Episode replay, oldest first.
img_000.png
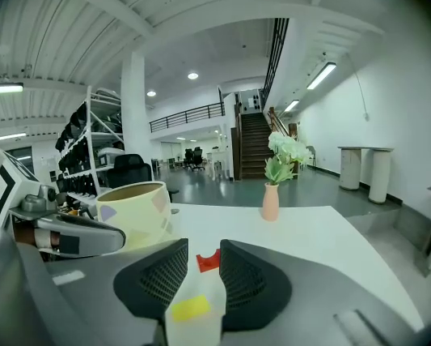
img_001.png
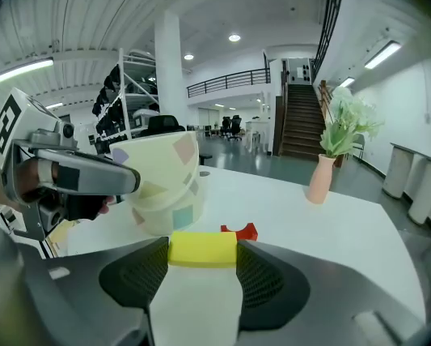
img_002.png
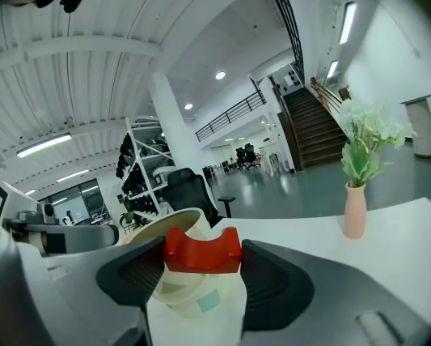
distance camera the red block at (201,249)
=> 0.09 m
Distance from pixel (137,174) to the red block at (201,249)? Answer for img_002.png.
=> 1.57 m
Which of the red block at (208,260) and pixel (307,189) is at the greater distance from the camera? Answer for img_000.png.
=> pixel (307,189)
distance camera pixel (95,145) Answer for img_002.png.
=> 2.57 m
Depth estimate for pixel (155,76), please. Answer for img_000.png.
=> 4.14 m
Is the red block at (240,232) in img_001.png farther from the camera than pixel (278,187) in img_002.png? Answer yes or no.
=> no
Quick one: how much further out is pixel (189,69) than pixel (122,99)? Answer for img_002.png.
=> 2.00 m
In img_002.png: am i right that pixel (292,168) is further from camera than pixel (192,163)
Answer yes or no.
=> yes
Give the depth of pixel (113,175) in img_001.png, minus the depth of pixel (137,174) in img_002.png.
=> -1.25 m
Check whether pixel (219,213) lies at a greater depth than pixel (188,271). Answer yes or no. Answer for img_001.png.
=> yes
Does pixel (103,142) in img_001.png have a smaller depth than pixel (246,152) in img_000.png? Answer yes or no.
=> yes
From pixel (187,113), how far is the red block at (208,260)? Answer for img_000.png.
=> 6.74 m
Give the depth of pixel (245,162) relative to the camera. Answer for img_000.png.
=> 3.30 m
